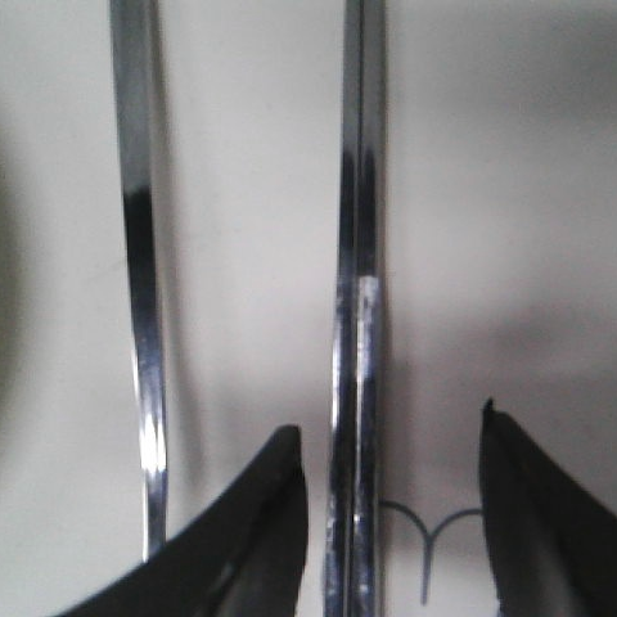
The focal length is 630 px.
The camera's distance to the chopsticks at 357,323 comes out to 6 in.
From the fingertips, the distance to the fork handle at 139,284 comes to 3 in.
